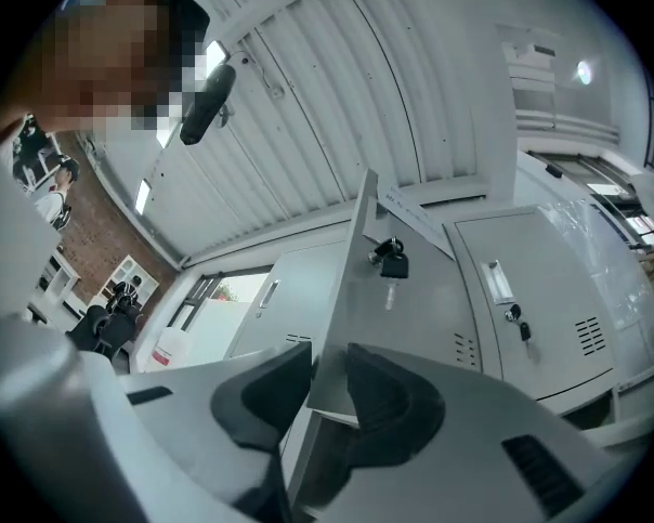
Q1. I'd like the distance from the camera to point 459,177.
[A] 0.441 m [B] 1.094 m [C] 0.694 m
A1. B

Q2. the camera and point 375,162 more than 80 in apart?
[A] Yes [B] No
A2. B

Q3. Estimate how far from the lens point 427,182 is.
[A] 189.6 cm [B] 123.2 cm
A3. B

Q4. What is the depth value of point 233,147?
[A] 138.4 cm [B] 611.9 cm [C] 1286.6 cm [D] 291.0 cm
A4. A

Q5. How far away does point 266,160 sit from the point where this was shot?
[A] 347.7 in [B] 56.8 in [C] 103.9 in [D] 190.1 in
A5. B

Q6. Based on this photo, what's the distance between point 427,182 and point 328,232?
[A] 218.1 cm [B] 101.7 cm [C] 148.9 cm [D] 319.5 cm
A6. B

